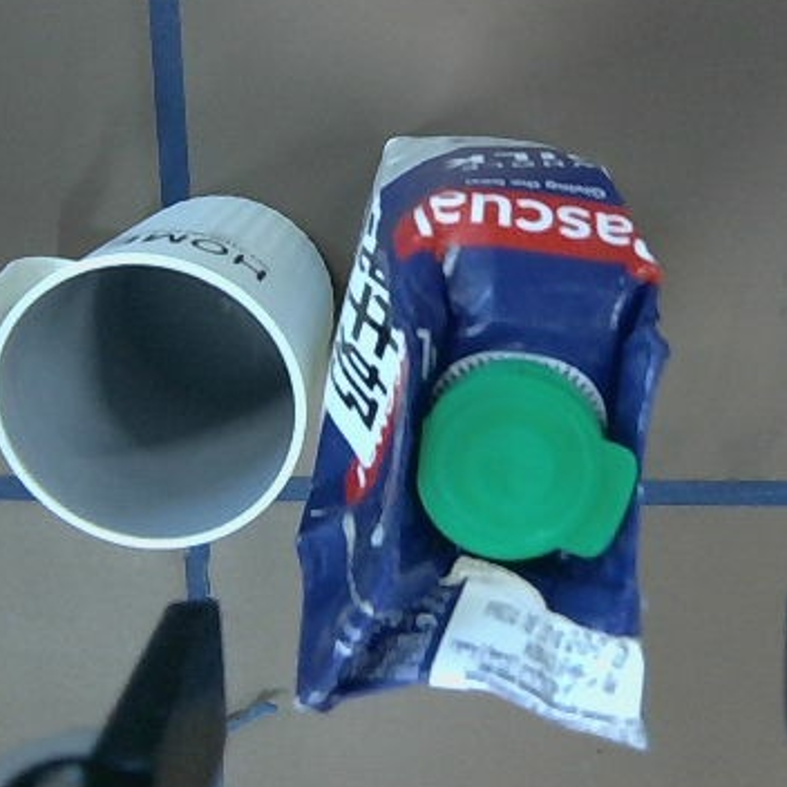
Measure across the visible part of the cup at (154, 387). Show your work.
Real size ≈ 8.4 cm
Endpoints: (103, 247), (212, 543)
Apparent size = √((212 - 103)² + (543 - 247)²) = 315 px
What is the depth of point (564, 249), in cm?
18.0
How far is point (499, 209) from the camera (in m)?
0.185
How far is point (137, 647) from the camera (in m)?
0.395
